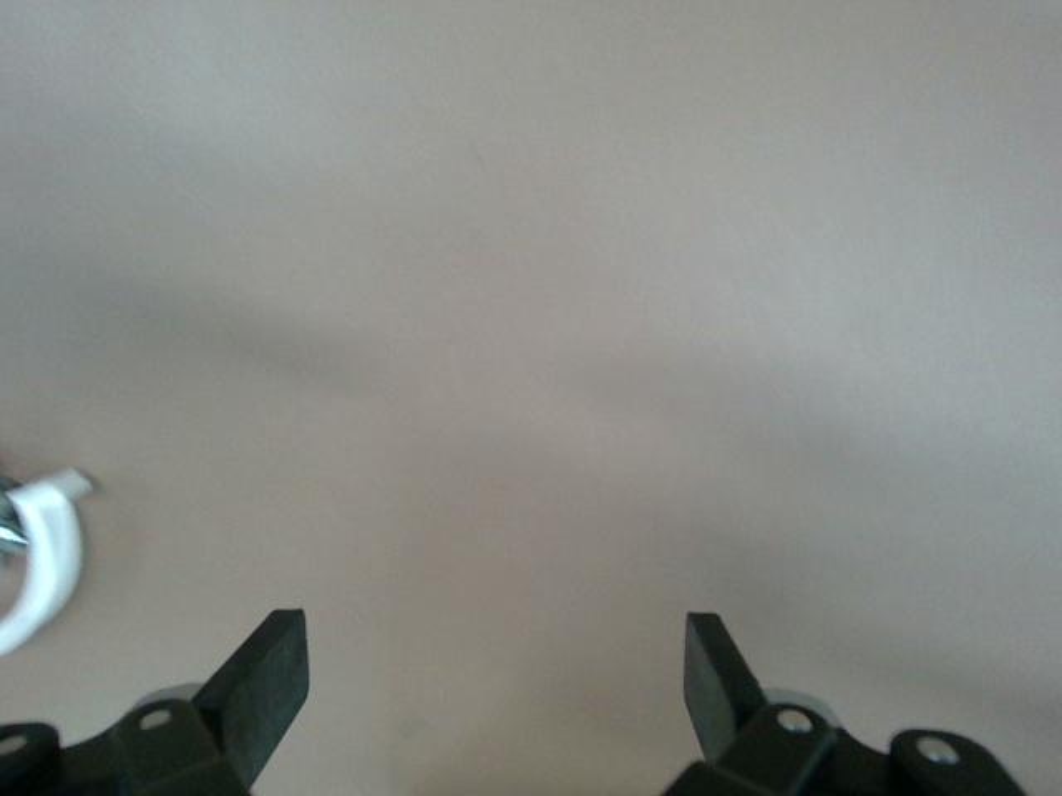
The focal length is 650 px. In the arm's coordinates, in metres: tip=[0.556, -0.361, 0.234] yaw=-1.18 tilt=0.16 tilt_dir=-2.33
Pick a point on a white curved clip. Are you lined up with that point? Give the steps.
White curved clip: at (42, 504)
Where the gripper would land: (493, 417)
Gap right in the image ~ -0.266 m
Gap up in the image ~ -0.039 m
Image right, in the arm's axes = (cos(yaw), sin(yaw)) = (cos(-1.18), sin(-1.18)) = (0.381, -0.925)
Image up, in the arm's axes = (-sin(yaw), cos(yaw)) = (0.925, 0.381)
Move = gap right * image right + gap up * image up = -0.266 * (0.381, -0.925) + (-0.039) * (0.925, 0.381) = (-0.137, 0.231) m
Target = tip + move = (0.556, -0.361) + (-0.137, 0.231) = (0.419, -0.130) m
Distance to move = sqrt((-0.137)**2 + 0.231**2) = 0.269 m
Lined up (within 0.02 m)? 0.269 >= 0.02, so no
